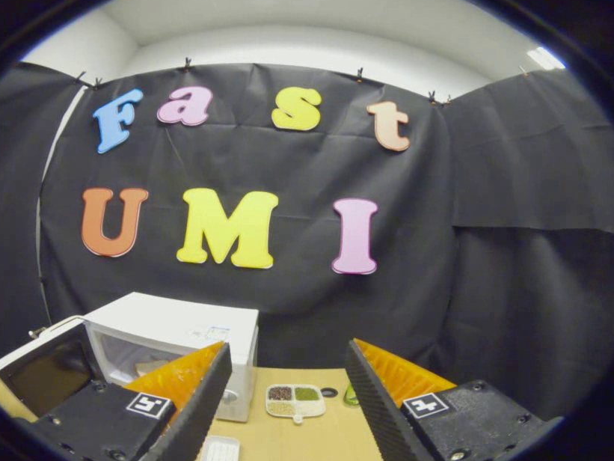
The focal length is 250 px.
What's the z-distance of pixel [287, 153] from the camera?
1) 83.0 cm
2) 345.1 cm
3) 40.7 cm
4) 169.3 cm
1
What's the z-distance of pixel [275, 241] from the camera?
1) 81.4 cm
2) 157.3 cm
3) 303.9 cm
1
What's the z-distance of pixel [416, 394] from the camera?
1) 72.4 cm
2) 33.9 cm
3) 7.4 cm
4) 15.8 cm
3
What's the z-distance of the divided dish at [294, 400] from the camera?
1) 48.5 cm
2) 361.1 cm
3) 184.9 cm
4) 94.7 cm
1
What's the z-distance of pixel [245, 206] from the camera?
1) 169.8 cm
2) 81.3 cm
2
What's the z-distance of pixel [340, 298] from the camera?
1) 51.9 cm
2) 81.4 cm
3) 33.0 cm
2
